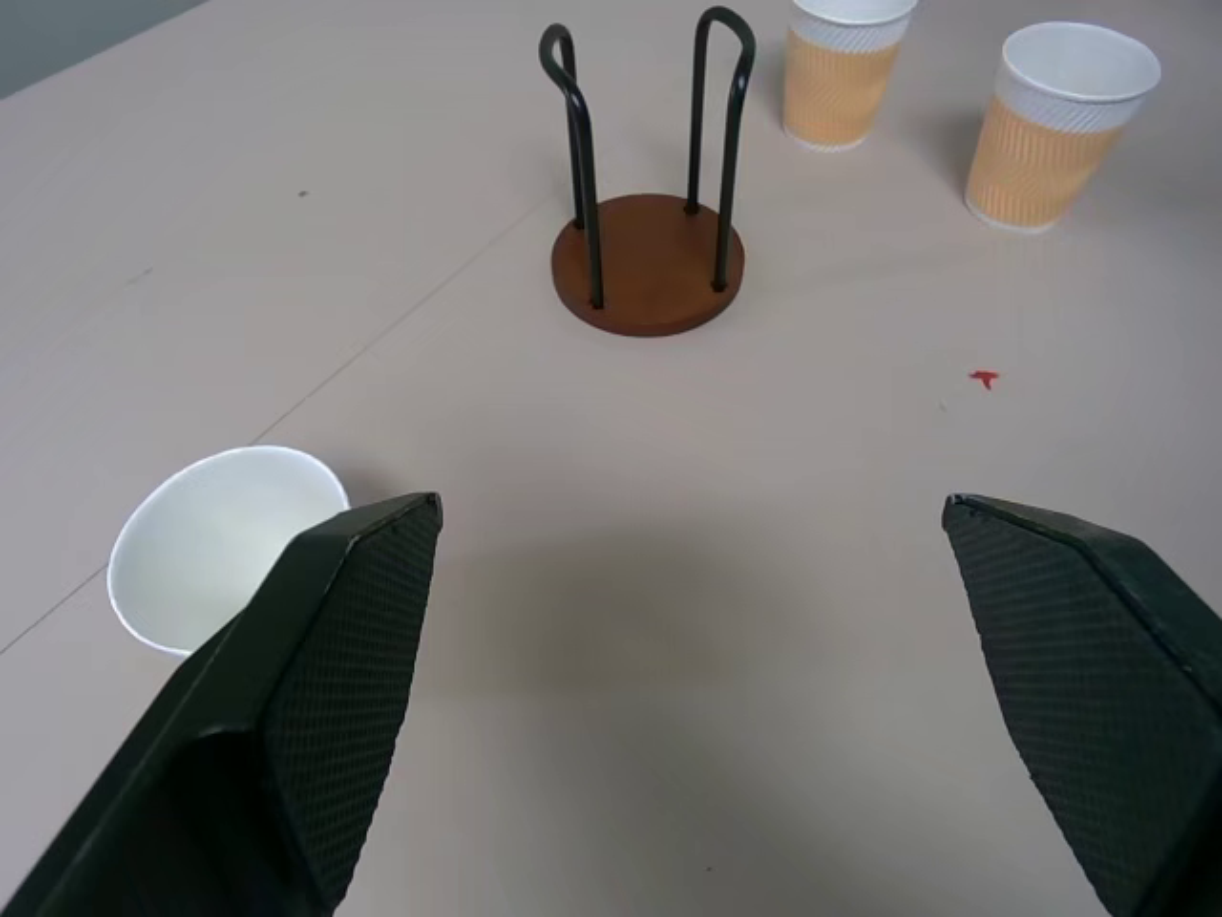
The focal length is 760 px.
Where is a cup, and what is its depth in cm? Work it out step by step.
Location: (1075, 81)
Endpoints: (994, 84), (1102, 160)
Apparent size = sqrt((1102 - 994)^2 + (160 - 84)^2) = 132 px
Real size: about 6.6 cm
Depth = focal length * real size / apparent size = 760 * 6.6 / 132 = 38.0 cm
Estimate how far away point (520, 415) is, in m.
0.36
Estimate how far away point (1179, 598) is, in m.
0.07
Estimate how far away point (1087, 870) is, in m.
0.07
